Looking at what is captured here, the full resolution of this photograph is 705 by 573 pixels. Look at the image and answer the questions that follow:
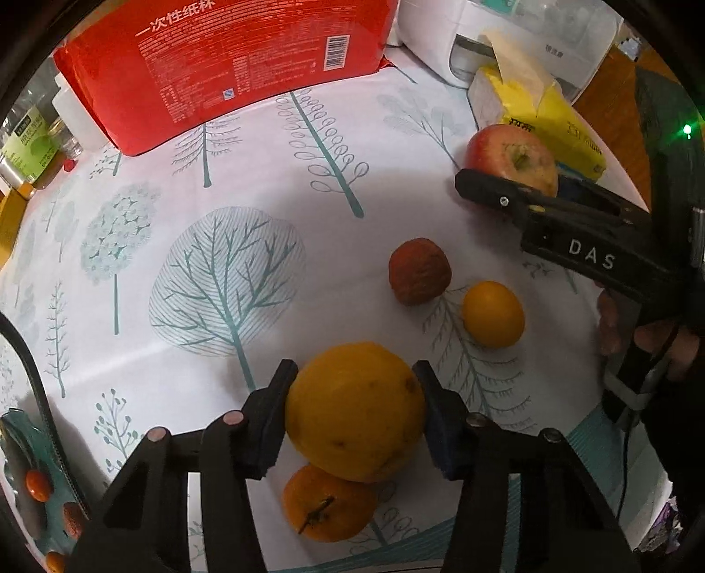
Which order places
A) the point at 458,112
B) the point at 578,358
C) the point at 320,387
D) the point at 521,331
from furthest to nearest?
the point at 458,112 > the point at 578,358 > the point at 521,331 > the point at 320,387

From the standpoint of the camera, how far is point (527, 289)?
5.86 inches

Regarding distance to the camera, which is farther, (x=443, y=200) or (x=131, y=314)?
(x=443, y=200)

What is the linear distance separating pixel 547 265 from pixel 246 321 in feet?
0.66

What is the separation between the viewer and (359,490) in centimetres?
8.7

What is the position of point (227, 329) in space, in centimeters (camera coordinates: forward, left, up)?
(12.8, 6.4, -1.6)

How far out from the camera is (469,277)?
0.15m

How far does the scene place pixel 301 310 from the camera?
13.4 cm

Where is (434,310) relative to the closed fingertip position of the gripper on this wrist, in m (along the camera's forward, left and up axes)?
(0.009, -0.045, 0.029)

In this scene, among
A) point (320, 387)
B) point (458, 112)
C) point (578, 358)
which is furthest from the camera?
point (458, 112)

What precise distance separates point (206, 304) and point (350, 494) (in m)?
0.12

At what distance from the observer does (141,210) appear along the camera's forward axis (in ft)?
0.48

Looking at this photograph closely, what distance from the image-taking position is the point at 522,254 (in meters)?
0.16

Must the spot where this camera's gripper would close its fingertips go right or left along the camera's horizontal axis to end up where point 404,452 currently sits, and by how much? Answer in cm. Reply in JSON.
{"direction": "right", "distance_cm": 1.9}

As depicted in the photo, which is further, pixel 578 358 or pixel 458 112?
pixel 458 112

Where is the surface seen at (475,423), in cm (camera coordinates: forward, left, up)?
(7.2, -3.9, -3.9)

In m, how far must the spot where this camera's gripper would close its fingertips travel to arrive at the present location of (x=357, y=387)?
0.05

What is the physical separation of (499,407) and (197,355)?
0.542ft

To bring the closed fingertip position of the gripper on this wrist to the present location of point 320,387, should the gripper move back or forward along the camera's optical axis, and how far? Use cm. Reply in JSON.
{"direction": "back", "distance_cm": 4.5}

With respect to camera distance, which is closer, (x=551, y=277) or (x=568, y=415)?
(x=568, y=415)

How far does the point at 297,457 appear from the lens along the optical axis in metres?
0.11

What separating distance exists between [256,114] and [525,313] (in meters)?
0.25

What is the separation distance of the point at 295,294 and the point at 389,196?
0.08m

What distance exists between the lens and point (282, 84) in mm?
177

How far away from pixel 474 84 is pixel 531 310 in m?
0.23

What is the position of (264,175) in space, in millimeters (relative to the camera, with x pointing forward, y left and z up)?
(159, 57, 81)

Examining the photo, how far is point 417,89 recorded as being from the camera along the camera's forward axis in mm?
207
